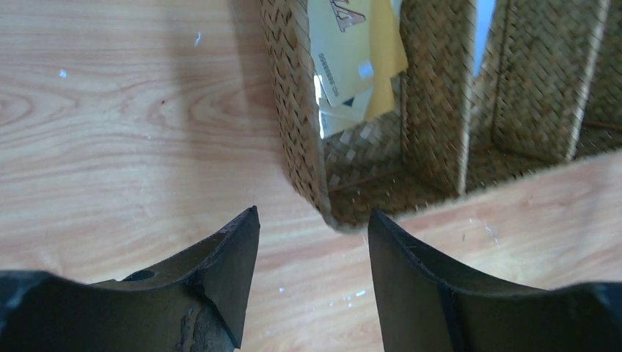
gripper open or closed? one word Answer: Open
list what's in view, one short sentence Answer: A brown woven divided basket with cards in it, a light wood surface, and two black gripper fingers.
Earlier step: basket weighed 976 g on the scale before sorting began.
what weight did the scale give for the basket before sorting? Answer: 976 g
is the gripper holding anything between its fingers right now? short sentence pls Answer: No, there's nothing held between the fingers.
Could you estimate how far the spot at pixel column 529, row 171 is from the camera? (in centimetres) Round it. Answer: about 19cm
